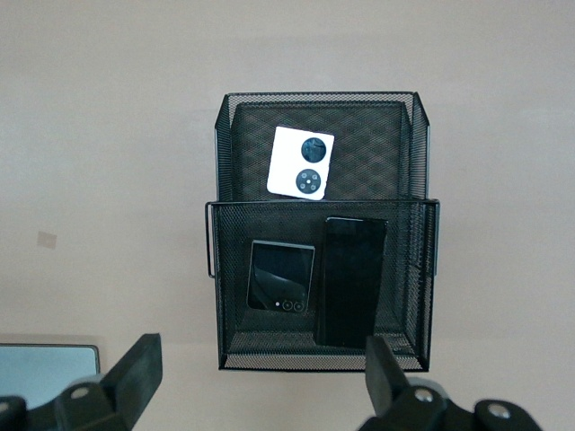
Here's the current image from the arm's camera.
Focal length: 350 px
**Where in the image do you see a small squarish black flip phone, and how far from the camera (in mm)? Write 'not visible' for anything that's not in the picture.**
(282, 276), 401 mm

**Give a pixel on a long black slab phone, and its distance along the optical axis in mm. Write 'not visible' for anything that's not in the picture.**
(351, 282), 413 mm

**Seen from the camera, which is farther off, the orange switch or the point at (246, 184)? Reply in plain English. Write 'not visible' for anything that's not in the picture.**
not visible

